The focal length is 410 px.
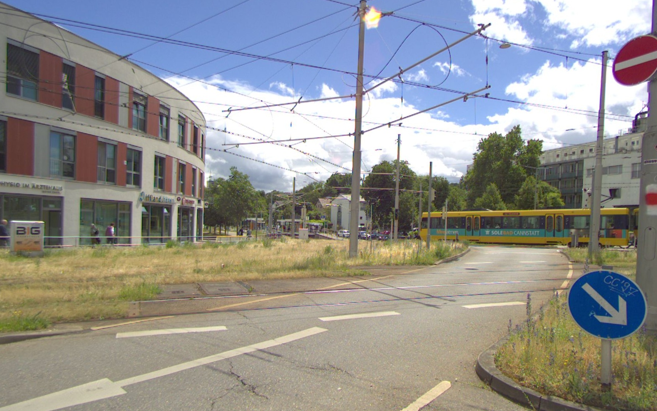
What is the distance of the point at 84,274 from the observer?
11047 millimetres

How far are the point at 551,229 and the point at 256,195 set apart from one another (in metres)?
29.9

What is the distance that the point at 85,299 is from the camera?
7.69m

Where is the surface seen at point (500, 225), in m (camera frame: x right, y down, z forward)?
(16.79, 1.87, 40.65)

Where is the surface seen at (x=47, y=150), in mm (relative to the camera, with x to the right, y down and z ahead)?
(-16300, -3057, 23314)

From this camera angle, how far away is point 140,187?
30109 millimetres

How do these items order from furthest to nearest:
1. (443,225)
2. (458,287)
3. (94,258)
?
(443,225) → (94,258) → (458,287)

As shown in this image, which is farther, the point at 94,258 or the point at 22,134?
the point at 22,134

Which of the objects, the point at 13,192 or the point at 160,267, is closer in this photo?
the point at 160,267

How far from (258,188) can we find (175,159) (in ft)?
39.3

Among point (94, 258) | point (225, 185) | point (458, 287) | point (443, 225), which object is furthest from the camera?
point (225, 185)

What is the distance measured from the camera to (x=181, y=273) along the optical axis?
36.5 feet

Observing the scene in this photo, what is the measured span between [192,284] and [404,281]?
17.5 feet

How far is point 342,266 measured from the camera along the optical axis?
1361cm

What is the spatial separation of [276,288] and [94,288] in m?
3.81

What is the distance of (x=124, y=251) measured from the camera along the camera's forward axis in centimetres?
1774

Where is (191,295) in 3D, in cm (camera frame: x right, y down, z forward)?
(-282, 179, 825)

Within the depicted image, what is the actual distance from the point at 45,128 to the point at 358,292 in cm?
2293

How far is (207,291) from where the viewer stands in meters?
8.69

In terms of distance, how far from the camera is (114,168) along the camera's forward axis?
27613 mm

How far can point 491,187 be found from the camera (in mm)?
67181

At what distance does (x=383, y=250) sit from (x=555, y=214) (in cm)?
2657

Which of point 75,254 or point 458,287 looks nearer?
point 458,287
